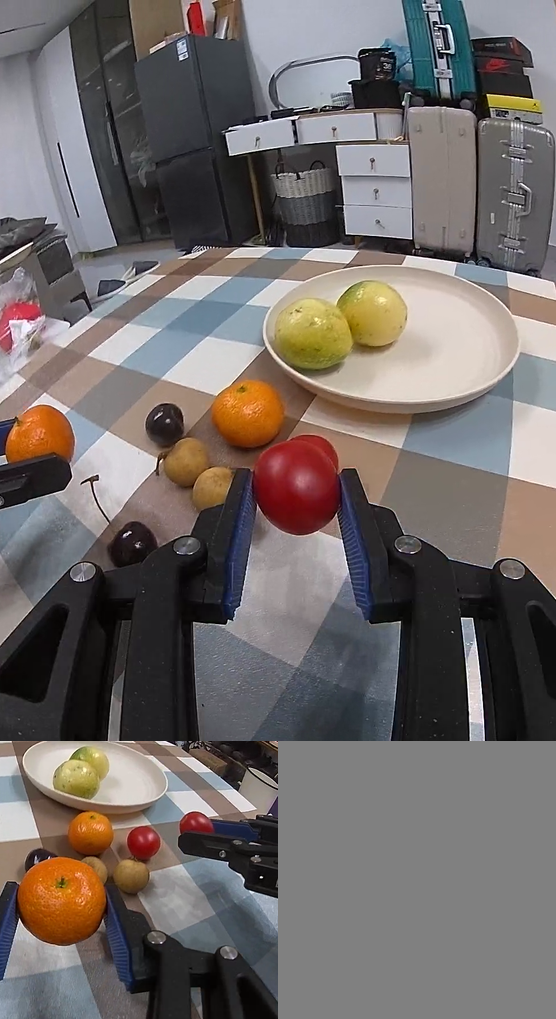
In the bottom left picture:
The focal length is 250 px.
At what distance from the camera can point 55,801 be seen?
0.264 metres

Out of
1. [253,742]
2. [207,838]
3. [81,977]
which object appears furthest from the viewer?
[253,742]

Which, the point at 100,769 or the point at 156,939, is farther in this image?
the point at 100,769

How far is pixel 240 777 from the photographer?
1494 millimetres

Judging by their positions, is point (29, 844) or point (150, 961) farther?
point (29, 844)

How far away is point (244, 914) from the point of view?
0.239m

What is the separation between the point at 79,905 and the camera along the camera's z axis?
0.100 meters

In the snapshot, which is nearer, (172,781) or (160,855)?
(160,855)

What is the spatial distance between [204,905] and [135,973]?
16.7 centimetres

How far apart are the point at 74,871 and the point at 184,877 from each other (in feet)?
0.524

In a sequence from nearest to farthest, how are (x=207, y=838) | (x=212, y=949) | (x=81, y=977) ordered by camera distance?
(x=81, y=977) → (x=207, y=838) → (x=212, y=949)

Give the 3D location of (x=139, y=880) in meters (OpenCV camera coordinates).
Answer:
(0.001, 0.001, 0.198)

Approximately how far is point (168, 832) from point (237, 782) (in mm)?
1487

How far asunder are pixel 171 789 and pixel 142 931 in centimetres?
31.7

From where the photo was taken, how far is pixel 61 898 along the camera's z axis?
0.318 feet

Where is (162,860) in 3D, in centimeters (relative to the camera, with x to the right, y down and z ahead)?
(2.4, -1.9, 25.4)

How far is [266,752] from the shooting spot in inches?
54.47

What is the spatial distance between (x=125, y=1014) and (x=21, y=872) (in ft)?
0.453

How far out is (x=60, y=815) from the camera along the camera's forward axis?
25.1cm

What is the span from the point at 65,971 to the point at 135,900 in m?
0.084

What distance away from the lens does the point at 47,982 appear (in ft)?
0.474

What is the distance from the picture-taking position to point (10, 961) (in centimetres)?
14.3

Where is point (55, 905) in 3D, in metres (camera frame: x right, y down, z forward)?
(-0.033, 0.011, 0.096)
